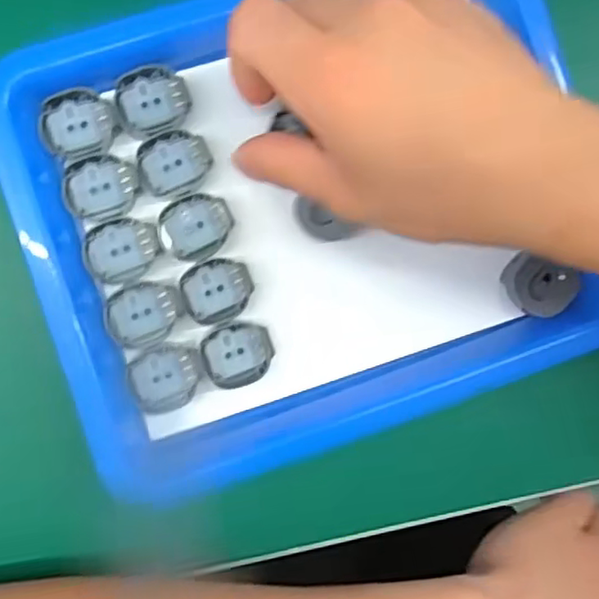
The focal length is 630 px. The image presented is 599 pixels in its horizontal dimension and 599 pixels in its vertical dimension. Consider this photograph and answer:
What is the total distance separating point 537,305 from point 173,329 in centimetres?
14.6

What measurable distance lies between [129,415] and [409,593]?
12.4 cm

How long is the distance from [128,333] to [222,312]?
3.8 centimetres

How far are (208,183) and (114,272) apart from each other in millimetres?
52

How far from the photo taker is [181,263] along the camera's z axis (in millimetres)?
245

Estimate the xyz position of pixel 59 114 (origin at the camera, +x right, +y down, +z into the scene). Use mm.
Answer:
(-93, -72, 233)

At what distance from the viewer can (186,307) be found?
0.245 meters

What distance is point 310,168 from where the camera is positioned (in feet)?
0.699

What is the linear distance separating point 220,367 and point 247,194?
7.0cm

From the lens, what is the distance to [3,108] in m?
0.216

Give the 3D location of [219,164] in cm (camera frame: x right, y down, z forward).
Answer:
(-3.3, -5.6, 25.1)

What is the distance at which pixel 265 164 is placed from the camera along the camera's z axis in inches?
9.12

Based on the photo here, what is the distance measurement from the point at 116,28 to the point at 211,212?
0.077 meters

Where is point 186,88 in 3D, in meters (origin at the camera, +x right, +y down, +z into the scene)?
(-0.045, -0.084, 0.240)

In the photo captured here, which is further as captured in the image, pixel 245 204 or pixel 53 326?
pixel 245 204

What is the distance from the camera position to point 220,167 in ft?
0.825

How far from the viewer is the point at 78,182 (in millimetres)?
237

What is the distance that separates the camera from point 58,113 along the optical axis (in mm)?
232

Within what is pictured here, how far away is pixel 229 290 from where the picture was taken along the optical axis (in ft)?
0.812

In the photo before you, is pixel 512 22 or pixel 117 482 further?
pixel 512 22
